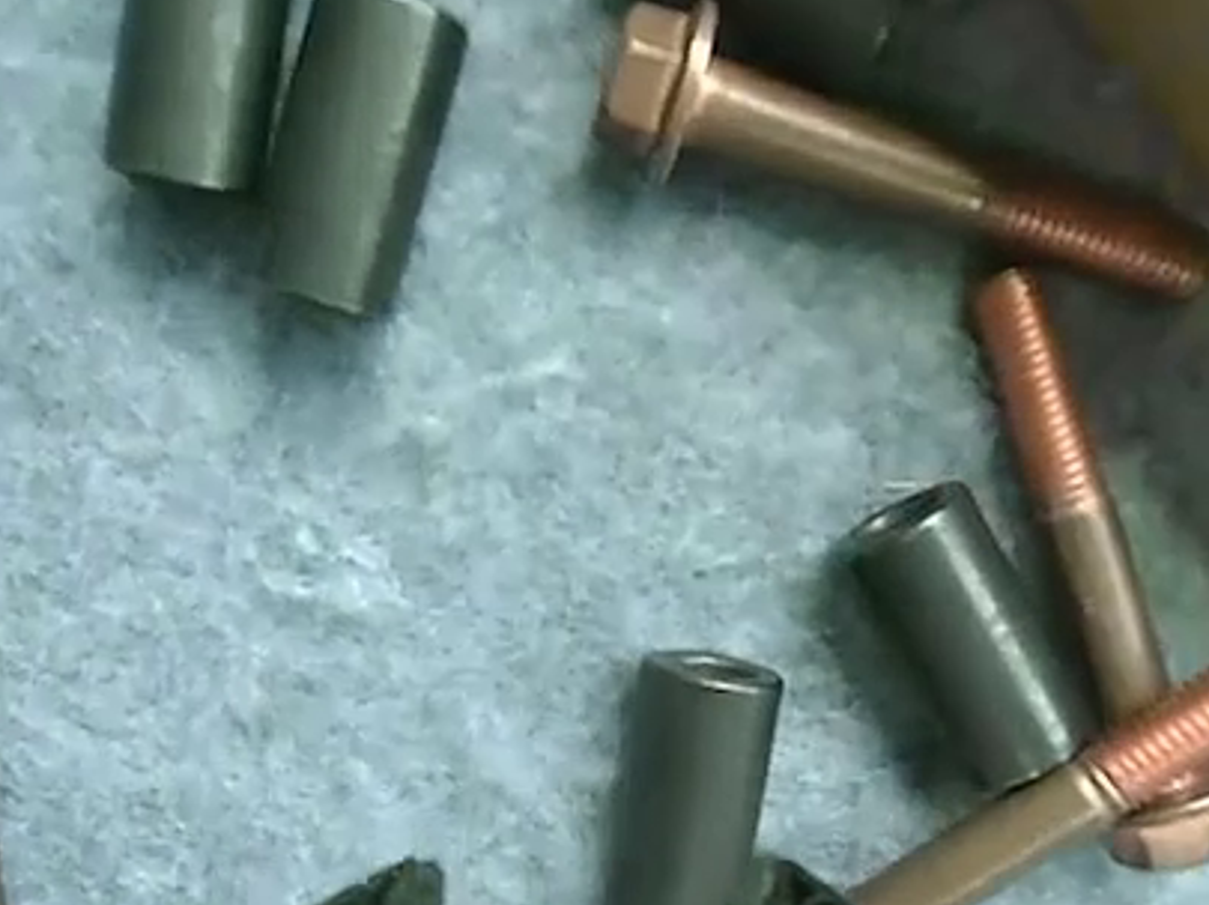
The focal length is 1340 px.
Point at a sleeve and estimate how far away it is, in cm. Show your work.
Pixel: (691, 795)
Endpoints: (614, 789), (761, 814)
Size in the image = sqrt((761 - 614)^2 + (814 - 789)^2) = 149 px
Physical size ≈ 1.8 cm
Distance = focal length * physical size / size in the image = 1340 * 1.8 / 149 = 16.2 cm
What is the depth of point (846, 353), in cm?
16.7
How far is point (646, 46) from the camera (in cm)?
14.7
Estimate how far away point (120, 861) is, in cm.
17.9
